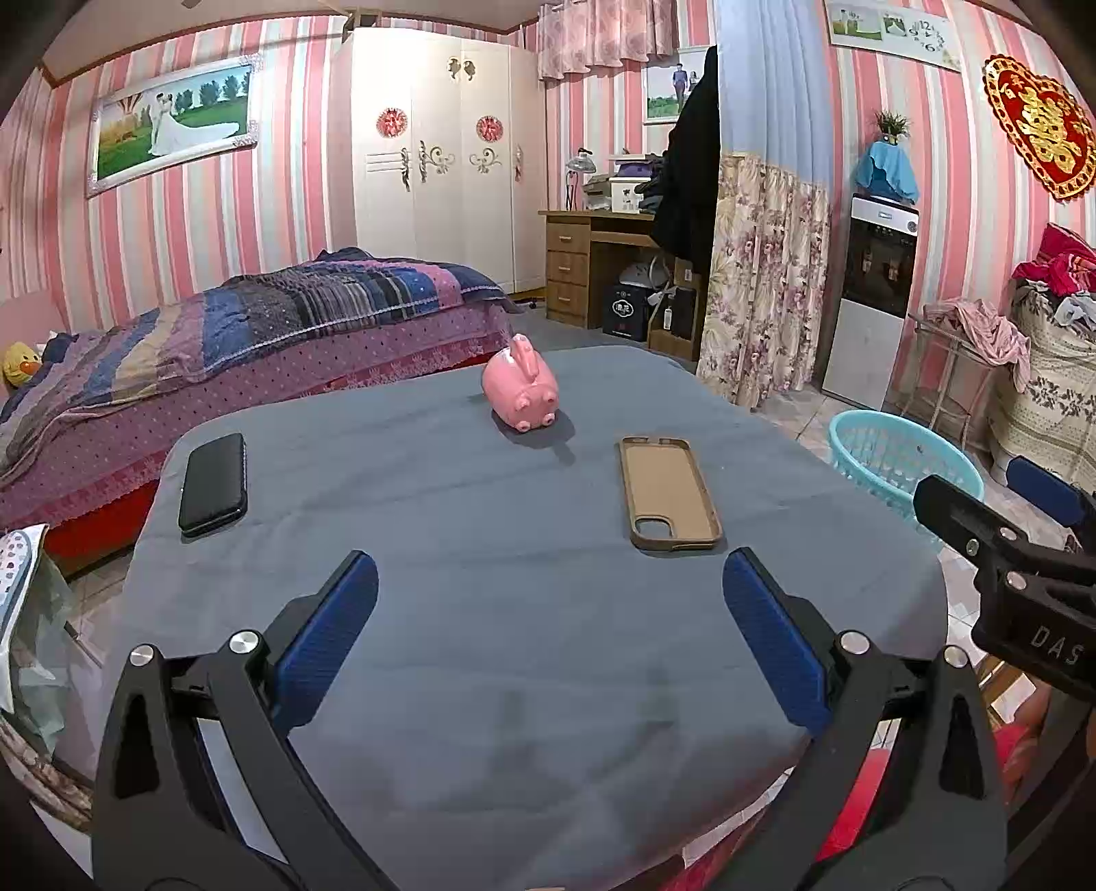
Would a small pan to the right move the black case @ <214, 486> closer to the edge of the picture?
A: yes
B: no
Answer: A: yes
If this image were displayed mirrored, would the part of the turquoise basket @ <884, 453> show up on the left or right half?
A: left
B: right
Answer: A: left
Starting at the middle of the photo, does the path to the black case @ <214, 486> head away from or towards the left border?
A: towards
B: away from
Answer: A: towards
